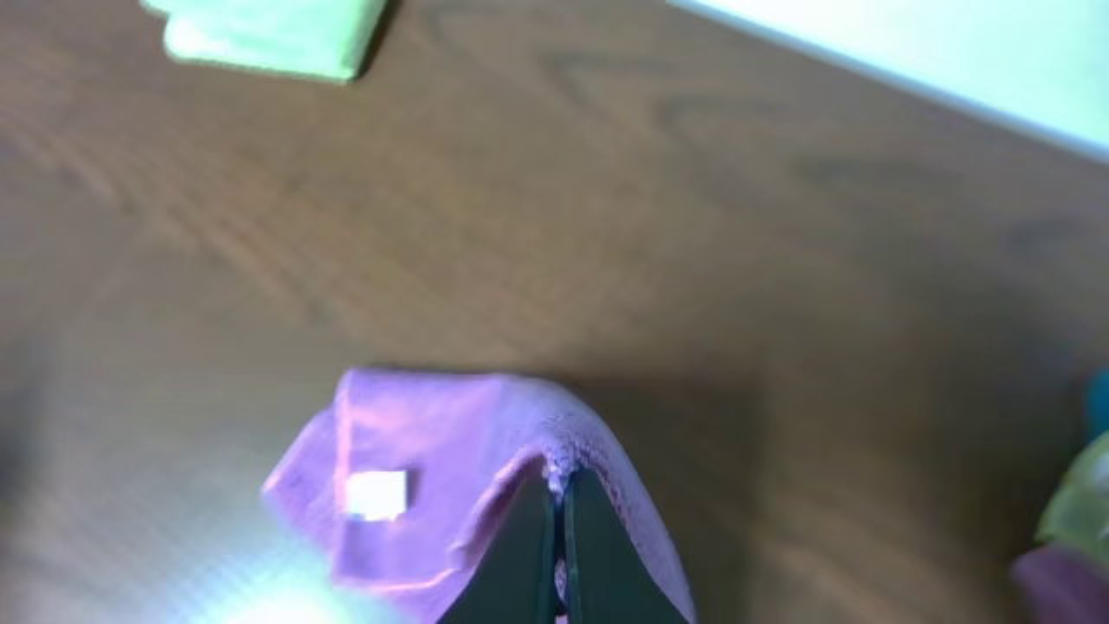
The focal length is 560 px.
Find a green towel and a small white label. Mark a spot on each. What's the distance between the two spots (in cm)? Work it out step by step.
Green towel: pixel (302, 37), depth ≈ 39.9 cm
Small white label: pixel (375, 491), depth ≈ 29.5 cm
Offset across the image ≈ 30.3 cm
Depth offset = 39.9 - 29.5 = 10.4 cm
Distance = sqrt(offset across the image^2 + depth offset^2) = sqrt(30.3^2 + 10.4^2) = 32.0 cm
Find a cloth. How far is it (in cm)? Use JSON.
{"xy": [1064, 583], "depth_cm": 27.5}
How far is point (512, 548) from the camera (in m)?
0.069
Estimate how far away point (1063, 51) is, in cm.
35.5
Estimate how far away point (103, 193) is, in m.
0.388
